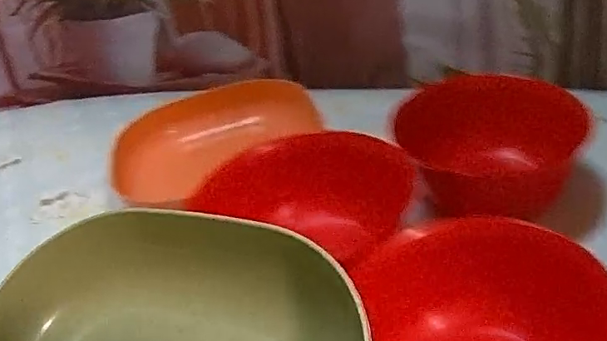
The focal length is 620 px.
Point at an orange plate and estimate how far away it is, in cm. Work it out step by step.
Location: (170, 150)
Opposite edges: (114, 186), (301, 85)
Apparent span = sqrt((301 - 114)^2 + (186 - 85)^2) = 213 px
Physical span ≈ 15.5 cm
Distance from the camera = focal length * physical span / apparent span = 620 * 15.5 / 213 = 45.1 cm
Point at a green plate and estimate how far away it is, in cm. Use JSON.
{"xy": [138, 314], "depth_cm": 19.4}
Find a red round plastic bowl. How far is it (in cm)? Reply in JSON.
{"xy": [341, 190], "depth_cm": 36.0}
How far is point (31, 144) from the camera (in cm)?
54.8
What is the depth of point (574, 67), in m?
0.517
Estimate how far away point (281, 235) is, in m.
0.174
